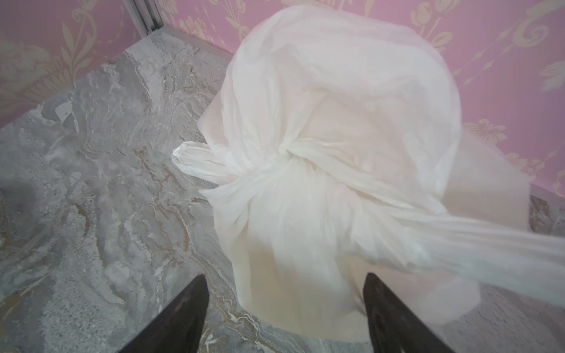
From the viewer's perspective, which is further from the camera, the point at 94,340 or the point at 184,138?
the point at 184,138

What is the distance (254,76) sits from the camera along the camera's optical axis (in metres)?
0.103

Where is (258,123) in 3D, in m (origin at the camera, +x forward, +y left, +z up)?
(0.102, 0.013, 0.023)

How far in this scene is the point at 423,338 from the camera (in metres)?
0.059

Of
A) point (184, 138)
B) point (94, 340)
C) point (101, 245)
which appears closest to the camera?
point (94, 340)

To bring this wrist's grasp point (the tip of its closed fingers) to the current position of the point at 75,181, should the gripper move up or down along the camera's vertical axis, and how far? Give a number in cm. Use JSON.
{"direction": "up", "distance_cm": 4.0}

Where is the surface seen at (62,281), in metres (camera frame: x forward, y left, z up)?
(0.180, 0.202, -0.094)

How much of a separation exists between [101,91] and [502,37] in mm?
492

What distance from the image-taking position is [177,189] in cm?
22.9

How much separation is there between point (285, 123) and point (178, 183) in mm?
188

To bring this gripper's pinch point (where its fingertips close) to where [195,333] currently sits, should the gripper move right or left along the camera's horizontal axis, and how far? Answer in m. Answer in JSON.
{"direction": "left", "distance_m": 0.036}

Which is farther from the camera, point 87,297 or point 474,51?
point 474,51

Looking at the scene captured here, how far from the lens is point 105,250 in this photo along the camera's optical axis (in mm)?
195

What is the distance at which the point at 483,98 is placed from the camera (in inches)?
9.42

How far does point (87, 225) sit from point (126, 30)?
14.72 inches

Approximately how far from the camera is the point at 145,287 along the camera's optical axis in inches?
7.20

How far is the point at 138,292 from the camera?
18.1cm

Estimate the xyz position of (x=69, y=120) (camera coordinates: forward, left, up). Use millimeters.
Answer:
(262, 284, 64)

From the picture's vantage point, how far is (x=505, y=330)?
187mm

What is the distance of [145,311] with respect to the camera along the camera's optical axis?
17.5 cm

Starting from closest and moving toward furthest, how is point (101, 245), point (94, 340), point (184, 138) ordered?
point (94, 340) → point (101, 245) → point (184, 138)

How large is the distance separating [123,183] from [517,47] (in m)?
0.436

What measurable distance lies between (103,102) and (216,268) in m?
0.275

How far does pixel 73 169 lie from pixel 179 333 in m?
0.269

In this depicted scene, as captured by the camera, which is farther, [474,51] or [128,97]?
[128,97]

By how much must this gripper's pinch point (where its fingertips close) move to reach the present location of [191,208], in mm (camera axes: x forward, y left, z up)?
(125, 102, 12)

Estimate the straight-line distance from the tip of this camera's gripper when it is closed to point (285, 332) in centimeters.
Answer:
11.5
